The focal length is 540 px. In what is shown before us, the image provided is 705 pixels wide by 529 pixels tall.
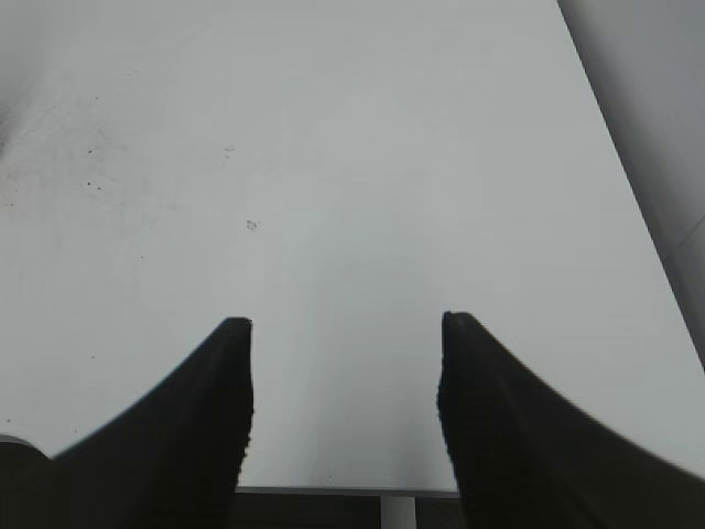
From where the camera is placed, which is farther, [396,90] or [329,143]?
[396,90]

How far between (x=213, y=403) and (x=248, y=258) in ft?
1.012

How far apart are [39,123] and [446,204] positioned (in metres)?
0.344

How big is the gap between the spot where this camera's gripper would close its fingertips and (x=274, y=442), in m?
0.221

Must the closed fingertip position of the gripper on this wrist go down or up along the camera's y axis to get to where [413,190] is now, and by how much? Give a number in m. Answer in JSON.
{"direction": "up", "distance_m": 0.070}

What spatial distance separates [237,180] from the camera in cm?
43.5

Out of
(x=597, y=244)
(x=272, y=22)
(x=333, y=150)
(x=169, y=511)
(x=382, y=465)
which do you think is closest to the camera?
(x=169, y=511)

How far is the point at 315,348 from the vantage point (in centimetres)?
35.3

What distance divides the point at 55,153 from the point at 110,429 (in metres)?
0.425

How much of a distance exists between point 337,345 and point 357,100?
24.8 centimetres

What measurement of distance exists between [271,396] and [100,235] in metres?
0.176

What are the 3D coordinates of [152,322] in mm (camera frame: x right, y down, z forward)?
(-133, 51, 356)

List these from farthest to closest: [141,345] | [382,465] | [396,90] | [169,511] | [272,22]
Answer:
[272,22]
[396,90]
[141,345]
[382,465]
[169,511]

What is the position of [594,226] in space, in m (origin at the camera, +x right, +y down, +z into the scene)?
(0.190, -0.014, 0.432)

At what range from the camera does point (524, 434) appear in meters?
0.074

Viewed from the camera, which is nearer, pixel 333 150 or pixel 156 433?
pixel 156 433

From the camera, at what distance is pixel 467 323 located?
0.112 m

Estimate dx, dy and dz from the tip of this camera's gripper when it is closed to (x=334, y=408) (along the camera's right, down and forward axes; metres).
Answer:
(-0.012, 0.075, 0.210)

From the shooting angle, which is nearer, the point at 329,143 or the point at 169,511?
the point at 169,511

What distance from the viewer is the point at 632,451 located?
0.071m

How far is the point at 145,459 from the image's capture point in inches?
2.72

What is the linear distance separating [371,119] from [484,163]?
0.108m

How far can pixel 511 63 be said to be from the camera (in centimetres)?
55.1

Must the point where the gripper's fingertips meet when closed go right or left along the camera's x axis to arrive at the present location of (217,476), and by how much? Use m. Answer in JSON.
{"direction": "left", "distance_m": 0.022}

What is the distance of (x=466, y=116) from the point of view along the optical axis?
0.498m

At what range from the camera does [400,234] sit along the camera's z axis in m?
0.414

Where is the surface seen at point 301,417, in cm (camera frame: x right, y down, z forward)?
(-3.3, 10.4, 32.7)
